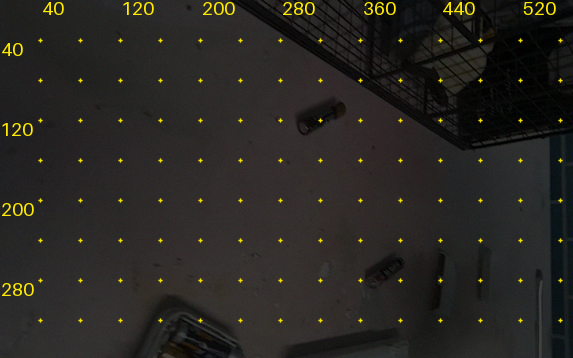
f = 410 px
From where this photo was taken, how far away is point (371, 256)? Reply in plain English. From the lens, point (371, 256) is about 12.4 inches away.
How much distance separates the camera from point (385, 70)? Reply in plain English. Point (385, 70) is at a depth of 13.3 inches.
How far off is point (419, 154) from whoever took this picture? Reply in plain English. The depth of point (419, 154) is 14.9 inches.
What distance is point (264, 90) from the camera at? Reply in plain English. Along the camera's viewing axis, point (264, 90) is 10.2 inches out.
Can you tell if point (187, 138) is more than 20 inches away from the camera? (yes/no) No
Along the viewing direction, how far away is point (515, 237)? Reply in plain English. Point (515, 237) appears at a camera distance of 21.0 inches.
